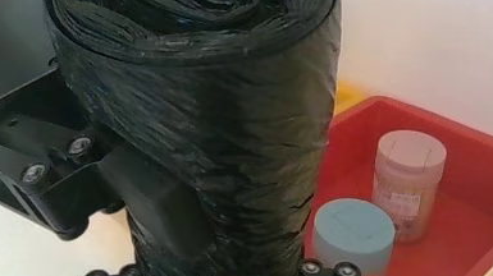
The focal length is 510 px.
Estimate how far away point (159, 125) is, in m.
0.083
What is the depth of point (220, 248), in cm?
10.6
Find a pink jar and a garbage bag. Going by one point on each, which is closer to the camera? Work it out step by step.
Pink jar: at (410, 159), depth ≈ 37.3 cm
Garbage bag: at (193, 19), depth ≈ 9.7 cm
Comparison: 9.7 < 37.3
Answer: garbage bag
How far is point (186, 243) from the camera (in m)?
0.100
